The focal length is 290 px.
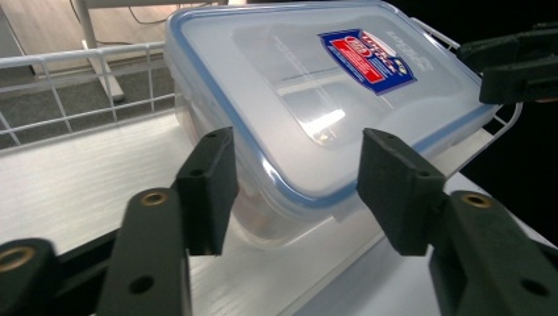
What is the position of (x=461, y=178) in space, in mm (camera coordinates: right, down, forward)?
(354, 39, 553)

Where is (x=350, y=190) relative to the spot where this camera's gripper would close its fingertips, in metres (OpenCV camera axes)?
(0.021, 0.012, 0.011)

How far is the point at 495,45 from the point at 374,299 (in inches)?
11.97

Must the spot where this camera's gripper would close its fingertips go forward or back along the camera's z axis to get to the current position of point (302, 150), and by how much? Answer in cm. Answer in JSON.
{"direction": "forward", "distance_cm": 2.3}

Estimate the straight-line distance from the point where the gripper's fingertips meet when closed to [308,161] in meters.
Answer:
0.02

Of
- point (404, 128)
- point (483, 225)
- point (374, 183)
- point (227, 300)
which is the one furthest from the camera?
point (227, 300)

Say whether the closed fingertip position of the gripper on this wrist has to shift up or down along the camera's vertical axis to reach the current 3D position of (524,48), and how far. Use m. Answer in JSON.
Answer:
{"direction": "up", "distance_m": 0.085}

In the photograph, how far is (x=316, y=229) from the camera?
1.268 feet

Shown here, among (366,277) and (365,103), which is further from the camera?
(366,277)

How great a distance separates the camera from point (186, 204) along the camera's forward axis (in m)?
0.08

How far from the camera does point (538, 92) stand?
0.17m

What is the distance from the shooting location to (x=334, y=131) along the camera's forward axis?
0.16m

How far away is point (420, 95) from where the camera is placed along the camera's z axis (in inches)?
7.98

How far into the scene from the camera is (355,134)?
0.532ft

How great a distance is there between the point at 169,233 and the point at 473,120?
0.692 feet

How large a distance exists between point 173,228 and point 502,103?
209 millimetres

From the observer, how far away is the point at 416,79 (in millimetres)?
213

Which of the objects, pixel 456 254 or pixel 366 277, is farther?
pixel 366 277

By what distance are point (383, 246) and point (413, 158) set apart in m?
0.37

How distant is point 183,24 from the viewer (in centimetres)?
17.2

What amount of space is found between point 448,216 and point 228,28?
167 millimetres

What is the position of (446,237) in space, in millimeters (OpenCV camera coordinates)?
(42, 20, 71)

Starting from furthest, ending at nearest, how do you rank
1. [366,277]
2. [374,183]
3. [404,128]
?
[366,277] > [404,128] > [374,183]

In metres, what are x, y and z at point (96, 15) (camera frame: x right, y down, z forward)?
(-1.183, -0.928, 1.836)

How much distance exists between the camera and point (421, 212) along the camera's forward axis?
0.255ft

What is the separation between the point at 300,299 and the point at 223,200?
0.919 feet

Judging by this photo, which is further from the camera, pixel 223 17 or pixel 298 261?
pixel 298 261
